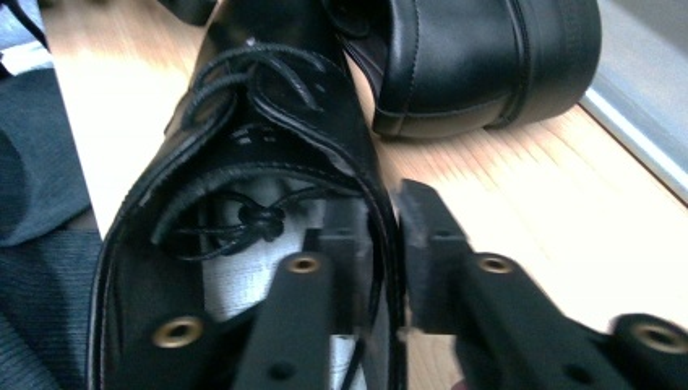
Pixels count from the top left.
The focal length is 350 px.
[request] Need the farther of the spot at pixel (487, 238) and the spot at pixel (130, 117) from the camera.
[reply] the spot at pixel (130, 117)
[request] how far away is the spot at pixel (398, 283) from the camera in this shot
(in cm) Round it.
[reply] ~9 cm
[request] Check whether the distance from the camera to the spot at pixel (659, 75) exceeds 10 cm. Reply YES or NO.
[reply] YES
[request] Estimate, in the real 3D scene, the distance from the spot at pixel (487, 238) to the spot at pixel (659, 75). (in cm) Round it.
[reply] ~16 cm
[request] Which one's further back, the spot at pixel (508, 268) or the spot at pixel (563, 135)?
[reply] the spot at pixel (563, 135)
[request] How far is the spot at pixel (513, 145) from where the picture was taken? (in cm) Round it.
[reply] ~20 cm
